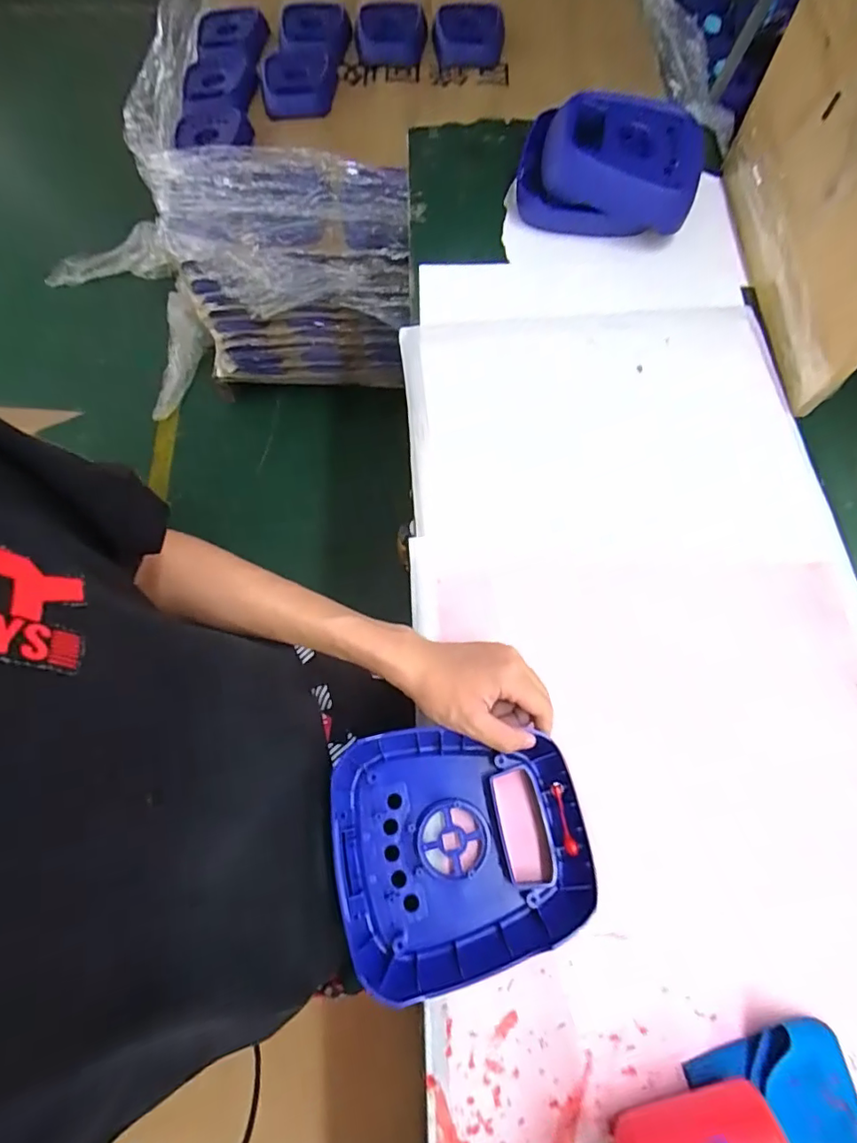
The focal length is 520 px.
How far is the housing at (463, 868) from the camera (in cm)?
39.2
